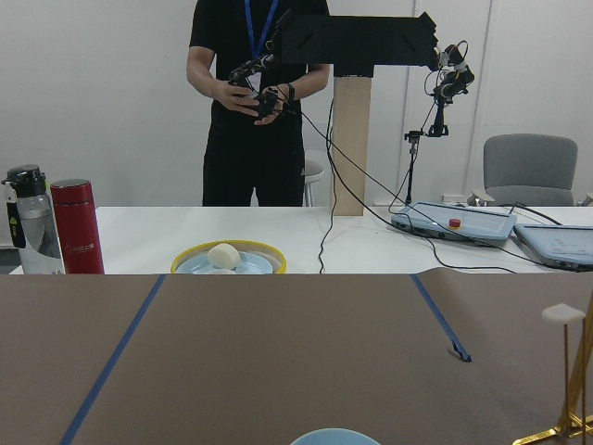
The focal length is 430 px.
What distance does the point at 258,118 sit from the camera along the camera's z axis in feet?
4.637

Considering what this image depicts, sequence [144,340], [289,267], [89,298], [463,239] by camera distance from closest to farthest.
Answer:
[144,340] < [89,298] < [289,267] < [463,239]

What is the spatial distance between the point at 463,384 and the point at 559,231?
2.797ft

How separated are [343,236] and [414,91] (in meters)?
1.680

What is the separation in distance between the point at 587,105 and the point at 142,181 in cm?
270.0

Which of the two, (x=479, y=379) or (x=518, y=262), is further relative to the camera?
(x=518, y=262)

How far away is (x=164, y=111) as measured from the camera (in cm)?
242.3

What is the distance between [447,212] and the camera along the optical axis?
1253 mm

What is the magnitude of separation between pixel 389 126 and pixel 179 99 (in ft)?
4.029

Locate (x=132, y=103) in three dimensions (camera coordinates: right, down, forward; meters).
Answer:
(-0.917, -0.674, 2.396)

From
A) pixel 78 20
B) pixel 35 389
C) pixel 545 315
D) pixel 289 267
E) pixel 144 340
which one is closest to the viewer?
pixel 545 315

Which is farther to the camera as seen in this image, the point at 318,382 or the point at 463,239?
the point at 463,239

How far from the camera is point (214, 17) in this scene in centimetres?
144.4

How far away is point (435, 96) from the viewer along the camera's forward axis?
4.445ft

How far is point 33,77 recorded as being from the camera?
230.8 cm

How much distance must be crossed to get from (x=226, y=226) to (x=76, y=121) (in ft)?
5.542

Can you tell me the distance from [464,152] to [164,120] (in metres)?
1.795

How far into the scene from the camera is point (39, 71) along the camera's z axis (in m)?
2.301

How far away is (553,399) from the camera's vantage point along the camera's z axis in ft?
1.435

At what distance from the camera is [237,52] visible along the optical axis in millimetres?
1464

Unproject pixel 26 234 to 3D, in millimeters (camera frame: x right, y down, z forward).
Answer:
(-496, 18, 788)

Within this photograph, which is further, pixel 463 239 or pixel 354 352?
pixel 463 239

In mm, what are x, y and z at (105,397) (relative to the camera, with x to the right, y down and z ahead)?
(-194, 175, 434)
